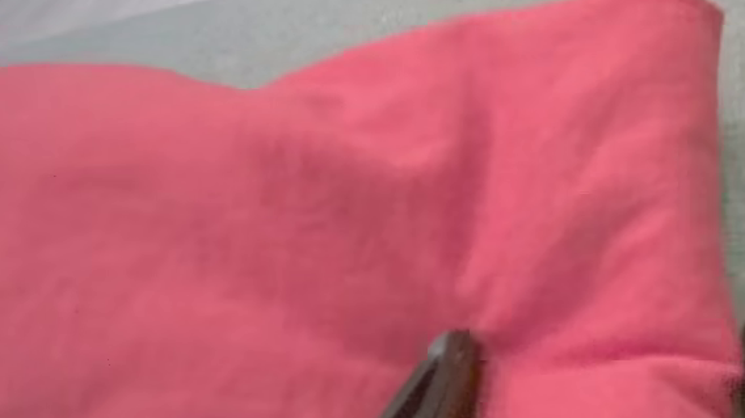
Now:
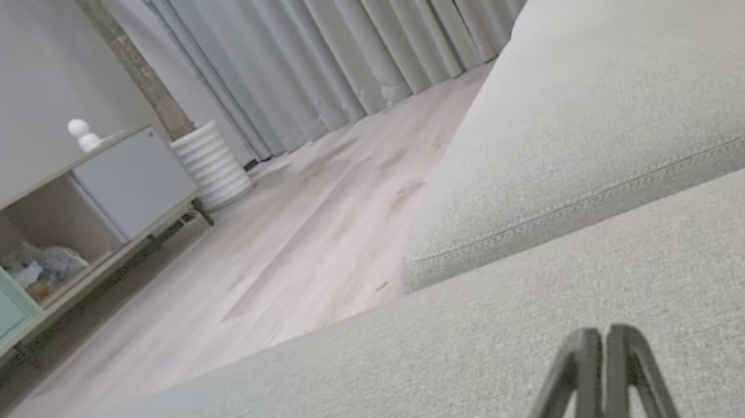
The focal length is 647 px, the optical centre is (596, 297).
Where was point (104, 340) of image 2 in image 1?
out of view
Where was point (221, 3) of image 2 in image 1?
out of view
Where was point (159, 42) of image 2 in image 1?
out of view
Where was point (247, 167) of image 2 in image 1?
out of view
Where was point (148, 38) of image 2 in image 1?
out of view
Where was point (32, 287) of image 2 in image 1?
out of view
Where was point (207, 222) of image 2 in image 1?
out of view
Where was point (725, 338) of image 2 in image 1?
out of view
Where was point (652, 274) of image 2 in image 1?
out of view
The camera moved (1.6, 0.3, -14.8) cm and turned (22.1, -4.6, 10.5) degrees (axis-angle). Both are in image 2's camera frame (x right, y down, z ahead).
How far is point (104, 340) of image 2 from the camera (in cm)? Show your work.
Match in image 1: out of view, so can't triangulate
Depth by eye: about 206.4 cm
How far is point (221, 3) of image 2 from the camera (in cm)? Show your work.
Match in image 1: out of view, so can't triangulate
Depth by eye: about 334.6 cm
